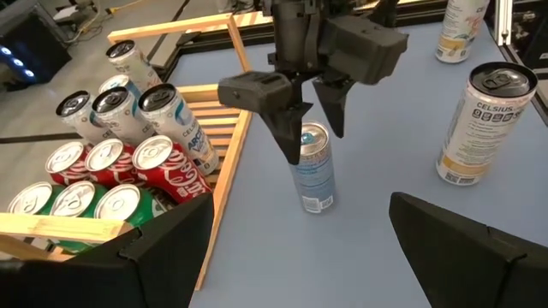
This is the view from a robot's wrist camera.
For this image, is the camera closer to the point at column 209, row 218 or not, when compared with the slim silver-and-blue beverage can @ column 312, row 168? Yes or no?
yes
For this image, is the camera closer to the point at column 318, row 109 or not, when compared with the point at column 404, row 133? Yes or no?
no
For this image, is the camera closer to the point at column 38, row 26 or not, when compared with the point at column 468, row 224? Yes or no?
no
For this image, is the camera closer to the point at column 435, row 56 or not, when compared with the point at column 260, row 100? Yes or no?
no
Checking: how far is the point at column 318, row 109 from the slim silver-and-blue beverage can @ column 312, row 168, in inches?
9.2
Let me check the distance from the point at column 435, row 56 to the point at column 38, row 26. Answer in inches.
137.6
